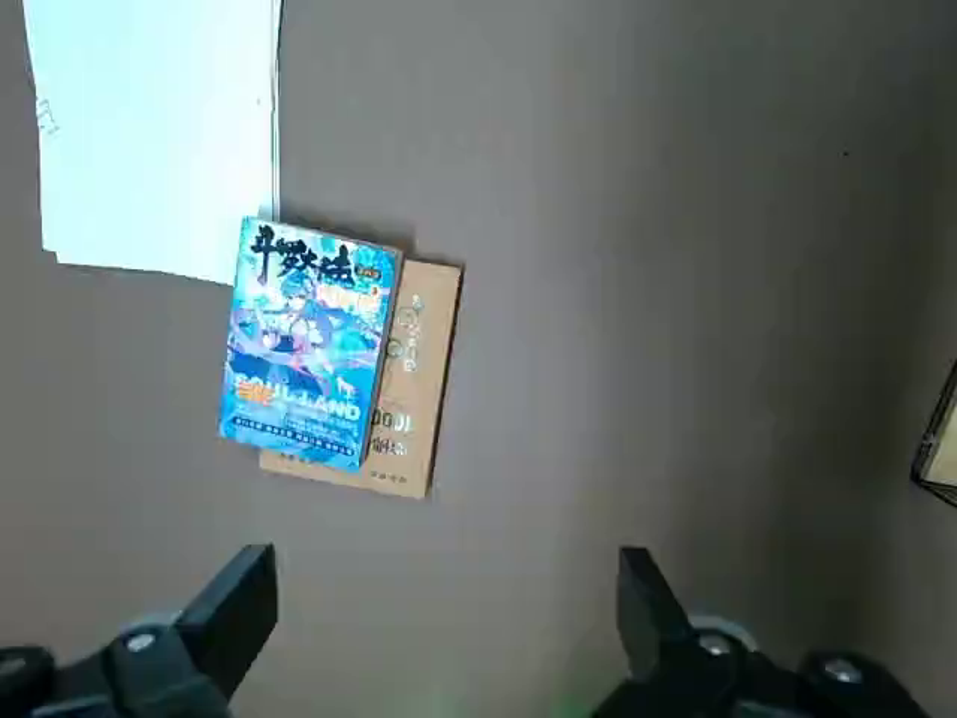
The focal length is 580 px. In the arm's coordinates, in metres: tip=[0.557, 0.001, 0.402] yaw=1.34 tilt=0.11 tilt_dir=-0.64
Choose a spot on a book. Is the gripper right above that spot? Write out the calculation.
Book: pixel (314, 292)
Where the gripper would land: (497, 325)
Error right in the image ≈ -0.162 m
Error up in the image ≈ 0.034 m
Image right, in the arm's axes = (cos(yaw), sin(yaw)) = (cos(1.34), sin(1.34)) = (0.229, 0.973)
Image up, in the arm's axes = (-sin(yaw), cos(yaw)) = (-0.973, 0.229)
Move = error right × image right + error up × image up = -0.162 × (0.229, 0.973) + 0.034 × (-0.973, 0.229) = (-0.070, -0.150) m
New position = tip + move = (0.557, 0.001) + (-0.070, -0.150) = (0.487, -0.149) m
Distance to move = √((-0.070)² + (-0.150)²) = 0.166 m
Lined up (within 0.02 m)? 0.166 ≥ 0.02, so no
